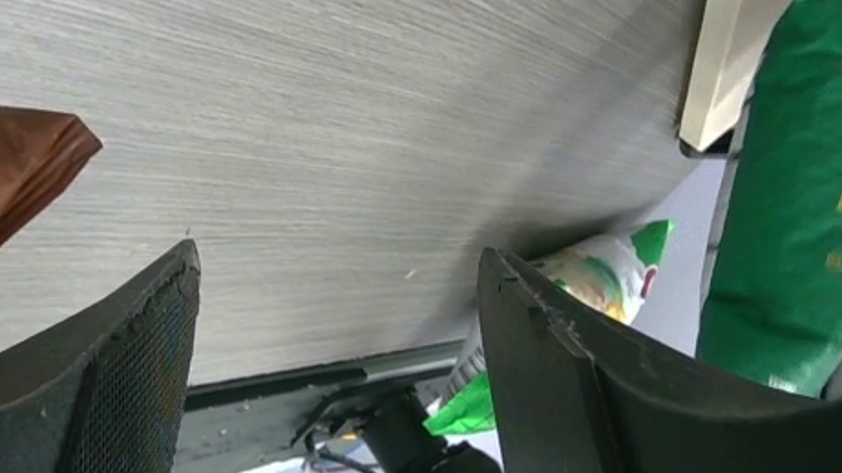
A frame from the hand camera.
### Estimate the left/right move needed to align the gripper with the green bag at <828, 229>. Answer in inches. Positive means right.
+9.1

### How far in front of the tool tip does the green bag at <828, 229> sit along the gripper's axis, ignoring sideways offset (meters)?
0.113

